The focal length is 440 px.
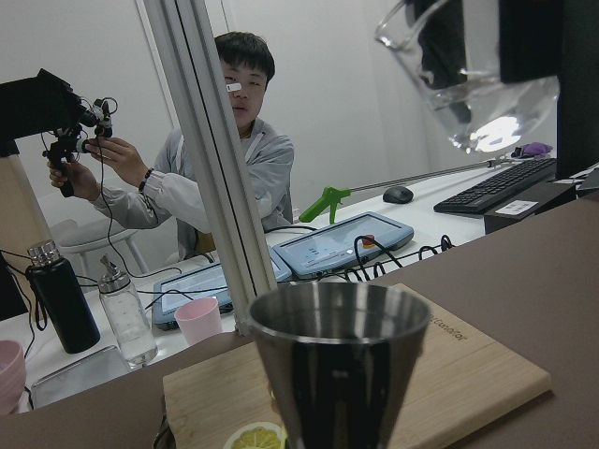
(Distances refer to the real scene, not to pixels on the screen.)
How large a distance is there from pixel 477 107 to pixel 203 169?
39.4cm

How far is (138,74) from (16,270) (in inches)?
58.77

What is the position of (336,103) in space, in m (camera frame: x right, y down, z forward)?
(0.221, -0.752, 2.648)

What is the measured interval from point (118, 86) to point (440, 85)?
2.336 m

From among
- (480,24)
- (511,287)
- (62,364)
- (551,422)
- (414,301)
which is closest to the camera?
(480,24)

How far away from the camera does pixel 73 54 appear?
2092 millimetres

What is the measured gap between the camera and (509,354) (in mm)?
417

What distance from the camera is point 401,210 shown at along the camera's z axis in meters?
1.244

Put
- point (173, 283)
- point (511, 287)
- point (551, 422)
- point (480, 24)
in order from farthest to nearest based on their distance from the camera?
point (173, 283) > point (511, 287) > point (551, 422) > point (480, 24)

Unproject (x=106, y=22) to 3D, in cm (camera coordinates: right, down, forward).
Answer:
(-94.4, -99.5, 211.3)

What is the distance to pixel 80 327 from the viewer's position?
85.8 centimetres

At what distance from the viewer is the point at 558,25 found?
5.08 inches

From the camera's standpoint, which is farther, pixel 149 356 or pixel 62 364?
pixel 62 364

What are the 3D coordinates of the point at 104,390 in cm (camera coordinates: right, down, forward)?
(-24.3, 20.3, 53.9)

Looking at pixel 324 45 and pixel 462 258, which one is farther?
pixel 324 45

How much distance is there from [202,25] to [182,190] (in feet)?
2.222

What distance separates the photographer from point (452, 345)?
44.9 centimetres

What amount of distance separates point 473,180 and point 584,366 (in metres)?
1.044

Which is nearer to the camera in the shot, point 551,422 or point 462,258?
point 551,422

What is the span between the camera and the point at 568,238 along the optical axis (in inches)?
25.66

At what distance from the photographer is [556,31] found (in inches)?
5.11

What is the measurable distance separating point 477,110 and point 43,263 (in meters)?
0.868

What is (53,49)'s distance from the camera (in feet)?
6.745
